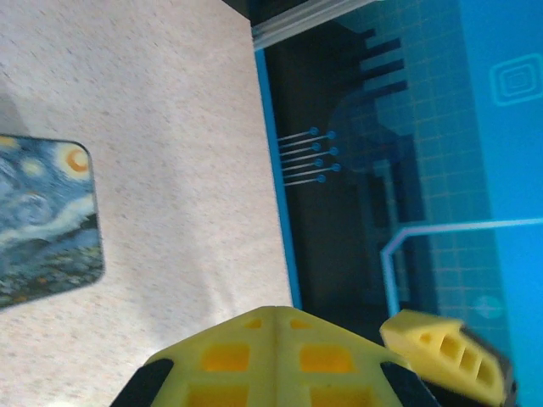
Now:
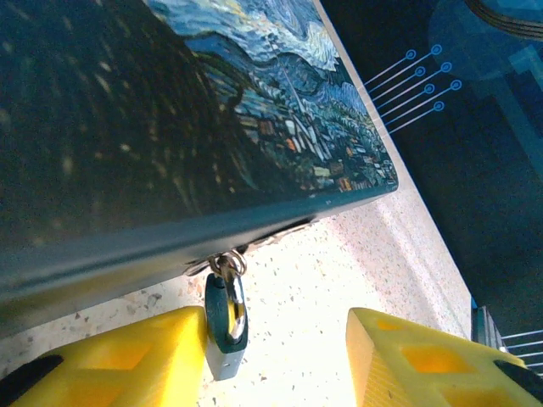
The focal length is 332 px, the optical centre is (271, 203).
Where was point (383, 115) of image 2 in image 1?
[283, 169]
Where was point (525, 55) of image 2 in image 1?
[383, 165]
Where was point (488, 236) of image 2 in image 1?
[326, 286]
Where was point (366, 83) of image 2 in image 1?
[278, 139]
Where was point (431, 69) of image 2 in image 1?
[324, 148]
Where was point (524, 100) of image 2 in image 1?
[374, 197]
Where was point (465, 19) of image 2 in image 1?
[355, 120]
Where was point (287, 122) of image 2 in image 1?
out of view
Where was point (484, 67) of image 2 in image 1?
[356, 162]
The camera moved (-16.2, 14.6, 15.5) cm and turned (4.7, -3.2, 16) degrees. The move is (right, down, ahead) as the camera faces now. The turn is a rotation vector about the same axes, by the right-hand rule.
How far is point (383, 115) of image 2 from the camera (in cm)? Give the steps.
Same point in image 1: (283, 169)
Lens distortion: small
Without the rotation = (283, 169) rotated by (-4.7, 3.2, -16) degrees = (295, 191)
Parallax in x = 295 - 383 = -88 px
Pixels from centre = 295 - 271 = 24 px
Depth = (focal length * move right - pixels from centre * move ahead) / parallax = (332 * (-16.2) - 24 * 15.5) / (-88) = (-5378.4 - 372) / (-88) = -5750.4 / (-88) = 65.3 cm
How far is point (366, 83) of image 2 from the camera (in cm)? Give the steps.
Same point in image 1: (278, 139)
Lens distortion: small
Without the rotation = (278, 139) rotated by (-4.7, 3.2, -16) degrees = (282, 164)
Parallax in x = 282 - 366 = -84 px
Pixels from centre = 282 - 271 = 11 px
Depth = (focal length * move right - pixels from centre * move ahead) / parallax = (332 * (-16.2) - 11 * 15.5) / (-84) = (-5378.4 - 170.5) / (-84) = -5548.9 / (-84) = 66.1 cm
